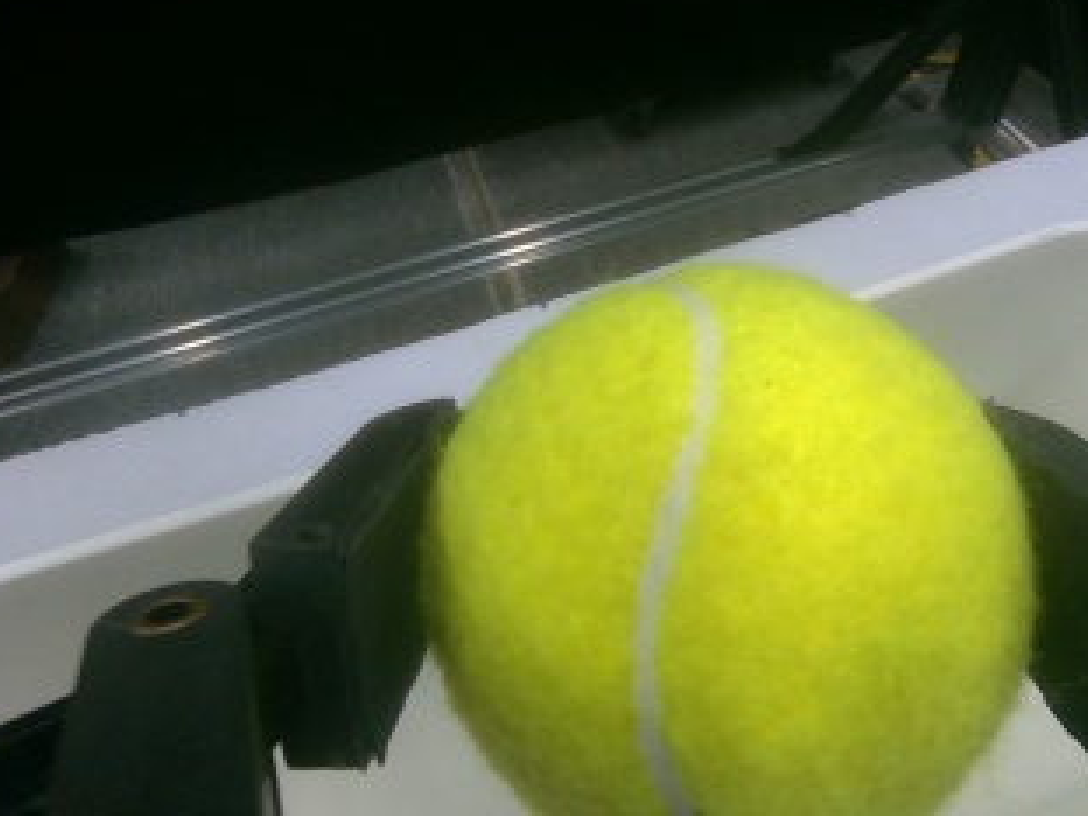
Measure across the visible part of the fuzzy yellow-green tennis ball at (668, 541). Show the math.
Physical span ≈ 6.1 cm
Edge pixels: (428, 541), (1026, 541)
Span in pixels = 1026 − 428 = 598 px
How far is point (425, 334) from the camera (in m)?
1.12
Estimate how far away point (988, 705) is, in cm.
7.1
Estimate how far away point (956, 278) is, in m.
0.15
